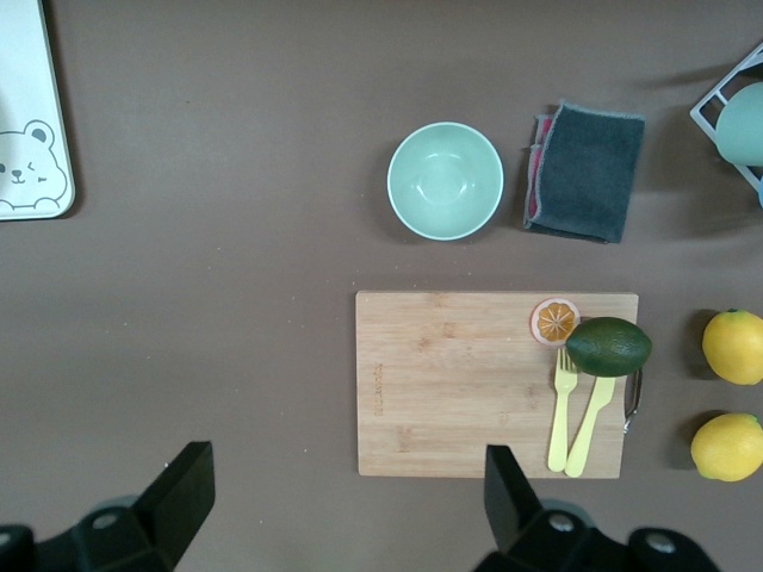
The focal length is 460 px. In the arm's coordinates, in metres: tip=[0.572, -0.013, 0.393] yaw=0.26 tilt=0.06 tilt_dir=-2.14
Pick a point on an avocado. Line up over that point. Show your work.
Avocado: pixel (608, 346)
Going straight down, the gripper lands at: (387, 285)
Gap right in the image: about 0.235 m
Gap up in the image: about -0.055 m
Image right, in the arm's axes = (cos(yaw), sin(yaw)) = (cos(0.26), sin(0.26)) = (0.966, 0.257)
Image up, in the arm's axes = (-sin(yaw), cos(yaw)) = (-0.257, 0.966)
Move = gap right * image right + gap up * image up = 0.235 * (0.966, 0.257) + (-0.055) * (-0.257, 0.966) = (0.241, 0.007) m
New position = tip + move = (0.572, -0.013) + (0.241, 0.007) = (0.813, -0.006) m
Distance to move = sqrt(0.241^2 + 0.007^2) = 0.241 m
Lined up before the move (within 0.02 m)? 0.241 >= 0.02, so no
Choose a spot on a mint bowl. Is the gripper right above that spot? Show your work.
Mint bowl: pixel (444, 179)
Going straight down, the gripper lands at: (387, 285)
Gap right in the image: about 0.066 m
Gap up in the image: about 0.123 m
Image right, in the arm's axes = (cos(yaw), sin(yaw)) = (cos(0.26), sin(0.26)) = (0.966, 0.257)
Image up, in the arm's axes = (-sin(yaw), cos(yaw)) = (-0.257, 0.966)
Move = gap right * image right + gap up * image up = 0.066 * (0.966, 0.257) + 0.123 * (-0.257, 0.966) = (0.032, 0.136) m
New position = tip + move = (0.572, -0.013) + (0.032, 0.136) = (0.604, 0.123) m
Distance to move = sqrt(0.032^2 + 0.136^2) = 0.140 m
Lined up (within 0.02 m)? 0.140 >= 0.02, so no
